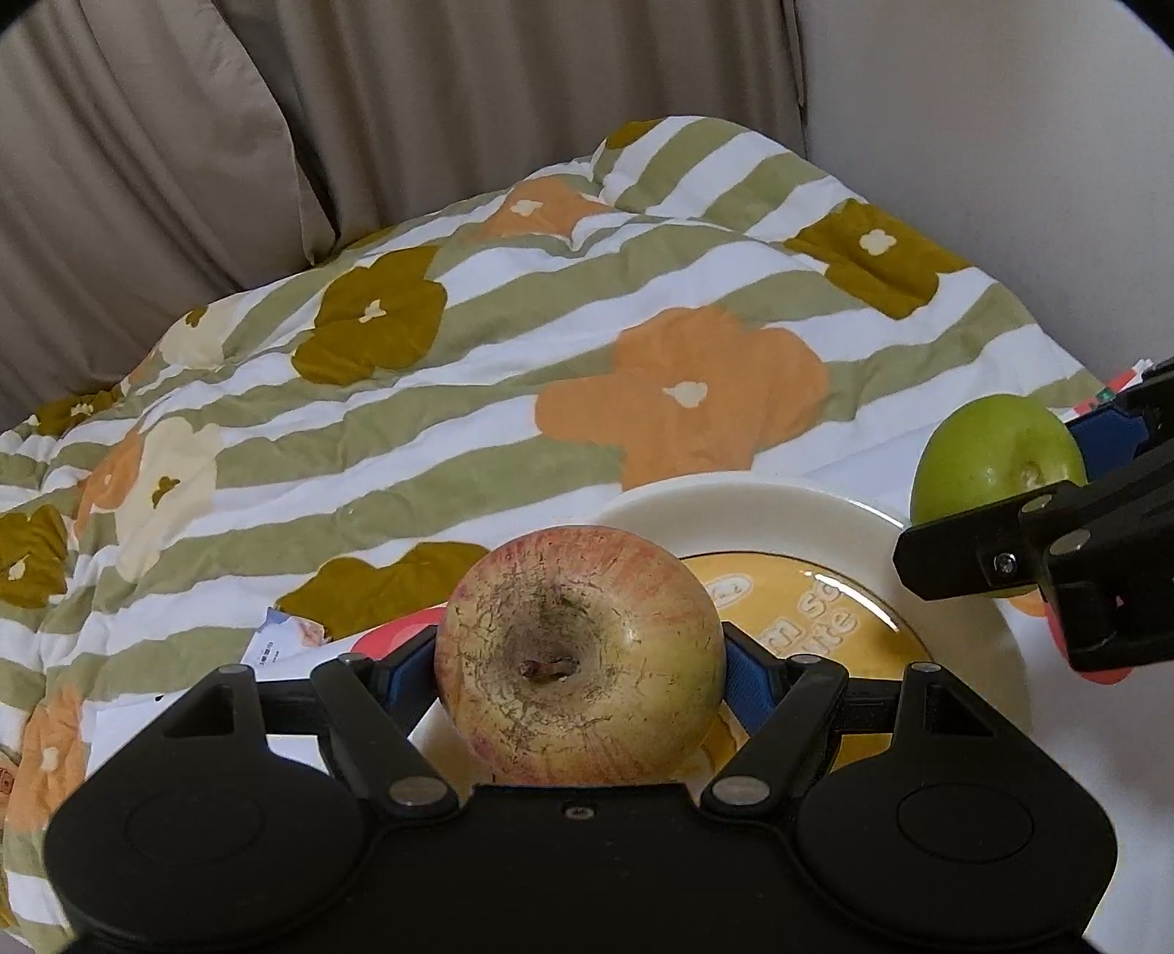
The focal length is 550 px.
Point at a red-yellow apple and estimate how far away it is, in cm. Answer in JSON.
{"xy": [580, 654], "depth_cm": 11.3}
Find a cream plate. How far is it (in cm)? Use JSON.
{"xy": [749, 500], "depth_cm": 19.4}
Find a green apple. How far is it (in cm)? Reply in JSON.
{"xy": [991, 456], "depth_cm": 10.0}
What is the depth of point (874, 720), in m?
0.088
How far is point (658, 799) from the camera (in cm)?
6.0
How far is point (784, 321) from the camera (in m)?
0.528
